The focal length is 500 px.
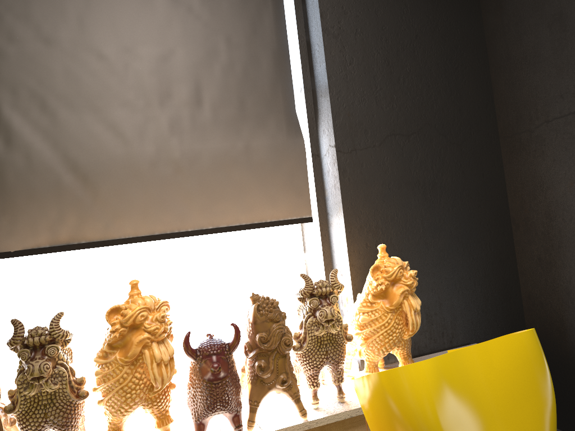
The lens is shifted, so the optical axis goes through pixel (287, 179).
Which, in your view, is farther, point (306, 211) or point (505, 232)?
point (505, 232)

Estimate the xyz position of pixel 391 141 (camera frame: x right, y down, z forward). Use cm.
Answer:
(58, -21, 276)

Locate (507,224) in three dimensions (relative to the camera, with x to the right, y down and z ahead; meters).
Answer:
(1.32, 0.27, 2.98)

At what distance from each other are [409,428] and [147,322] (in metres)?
0.94

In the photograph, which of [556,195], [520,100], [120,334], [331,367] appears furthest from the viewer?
[520,100]

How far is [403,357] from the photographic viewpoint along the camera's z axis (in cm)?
221

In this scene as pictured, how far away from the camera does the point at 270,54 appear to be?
2800mm

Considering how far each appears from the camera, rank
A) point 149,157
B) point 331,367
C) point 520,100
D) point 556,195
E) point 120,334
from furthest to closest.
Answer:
1. point 520,100
2. point 556,195
3. point 149,157
4. point 331,367
5. point 120,334

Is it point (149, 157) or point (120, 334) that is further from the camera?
point (149, 157)

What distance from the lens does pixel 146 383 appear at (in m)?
1.77

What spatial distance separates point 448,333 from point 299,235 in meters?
1.01

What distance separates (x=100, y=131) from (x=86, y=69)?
0.31 metres

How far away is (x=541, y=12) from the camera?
2673 mm

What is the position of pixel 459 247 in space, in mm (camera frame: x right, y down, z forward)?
(984, 390, 2838)

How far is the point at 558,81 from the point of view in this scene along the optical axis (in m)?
2.61

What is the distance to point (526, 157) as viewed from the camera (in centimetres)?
284

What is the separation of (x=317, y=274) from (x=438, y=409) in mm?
1489

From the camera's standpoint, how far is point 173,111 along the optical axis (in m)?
2.58

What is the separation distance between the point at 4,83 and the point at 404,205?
82.2 inches

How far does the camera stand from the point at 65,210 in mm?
2348

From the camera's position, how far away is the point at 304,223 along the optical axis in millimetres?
3003

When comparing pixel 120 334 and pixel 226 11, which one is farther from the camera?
pixel 226 11

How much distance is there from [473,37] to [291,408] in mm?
2342
